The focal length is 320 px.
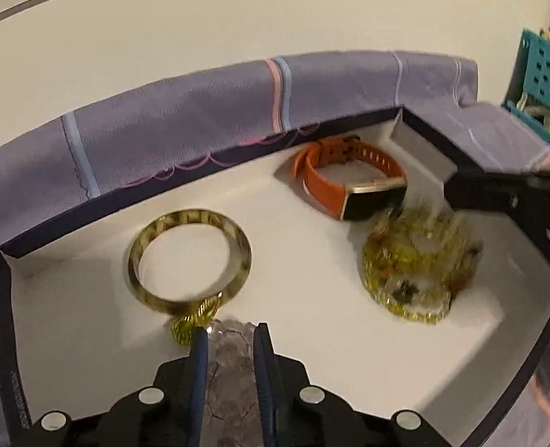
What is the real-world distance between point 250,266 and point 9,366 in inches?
4.84

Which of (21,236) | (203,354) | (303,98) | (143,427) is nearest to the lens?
(143,427)

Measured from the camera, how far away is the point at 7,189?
0.537ft

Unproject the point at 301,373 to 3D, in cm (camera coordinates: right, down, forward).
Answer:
(0.9, 4.4, 8.7)

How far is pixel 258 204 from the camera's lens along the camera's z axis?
185mm

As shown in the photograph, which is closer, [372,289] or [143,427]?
[143,427]

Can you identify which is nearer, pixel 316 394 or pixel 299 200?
pixel 316 394

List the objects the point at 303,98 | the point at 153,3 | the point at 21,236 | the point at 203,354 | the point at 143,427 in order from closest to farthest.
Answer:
1. the point at 143,427
2. the point at 203,354
3. the point at 21,236
4. the point at 153,3
5. the point at 303,98

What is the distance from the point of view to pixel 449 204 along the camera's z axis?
15.0 centimetres

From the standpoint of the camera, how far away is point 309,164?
0.611 ft

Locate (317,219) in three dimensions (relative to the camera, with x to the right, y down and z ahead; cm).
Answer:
(2.4, -0.2, 18.2)

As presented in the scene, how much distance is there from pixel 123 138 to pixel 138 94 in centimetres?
3.6

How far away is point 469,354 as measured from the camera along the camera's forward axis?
0.438 feet

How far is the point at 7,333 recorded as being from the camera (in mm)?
98

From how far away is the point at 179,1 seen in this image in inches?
7.20

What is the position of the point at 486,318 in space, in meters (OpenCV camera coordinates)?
(0.124, 0.049, 0.147)

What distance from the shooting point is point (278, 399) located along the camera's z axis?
75mm

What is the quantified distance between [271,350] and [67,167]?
19.0cm

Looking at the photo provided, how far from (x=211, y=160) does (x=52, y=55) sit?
138 millimetres

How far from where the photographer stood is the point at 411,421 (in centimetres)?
6.4

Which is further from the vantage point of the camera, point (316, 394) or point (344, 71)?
point (344, 71)

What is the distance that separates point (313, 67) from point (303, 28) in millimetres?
39

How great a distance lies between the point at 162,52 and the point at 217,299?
0.18m
